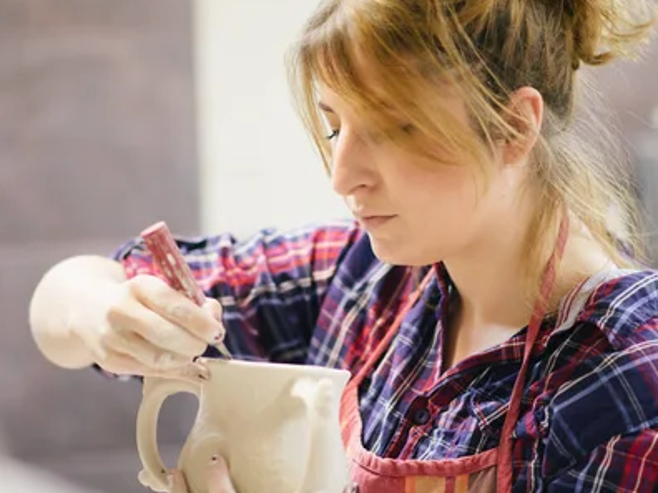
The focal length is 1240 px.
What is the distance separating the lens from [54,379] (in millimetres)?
3232

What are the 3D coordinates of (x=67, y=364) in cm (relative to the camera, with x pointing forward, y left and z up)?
(126, 26, -12)

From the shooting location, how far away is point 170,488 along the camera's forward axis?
102 cm

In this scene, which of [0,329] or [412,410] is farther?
[0,329]

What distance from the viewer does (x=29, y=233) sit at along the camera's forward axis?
3195mm

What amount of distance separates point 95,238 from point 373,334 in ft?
6.72

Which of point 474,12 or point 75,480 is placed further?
point 75,480

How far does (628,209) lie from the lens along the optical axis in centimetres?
127

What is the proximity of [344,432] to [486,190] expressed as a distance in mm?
305

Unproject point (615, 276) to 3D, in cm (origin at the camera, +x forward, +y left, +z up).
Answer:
(111, -26, -3)

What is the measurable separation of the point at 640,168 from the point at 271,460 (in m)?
2.28

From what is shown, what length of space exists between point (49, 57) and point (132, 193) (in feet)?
1.32

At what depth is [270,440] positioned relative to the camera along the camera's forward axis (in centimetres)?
97

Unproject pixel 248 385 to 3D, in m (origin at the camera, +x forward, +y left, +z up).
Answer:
(0.98, 0.06, -0.11)

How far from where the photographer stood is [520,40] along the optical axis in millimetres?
1100

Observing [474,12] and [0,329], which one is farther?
[0,329]

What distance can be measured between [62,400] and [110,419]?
13cm

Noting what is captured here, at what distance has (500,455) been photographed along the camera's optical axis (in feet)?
3.56

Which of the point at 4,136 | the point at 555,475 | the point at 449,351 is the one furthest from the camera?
the point at 4,136

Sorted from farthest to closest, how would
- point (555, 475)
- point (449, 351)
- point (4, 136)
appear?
point (4, 136) > point (449, 351) > point (555, 475)

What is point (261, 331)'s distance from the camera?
140cm

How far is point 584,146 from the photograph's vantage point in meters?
1.21

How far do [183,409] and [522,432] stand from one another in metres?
2.28
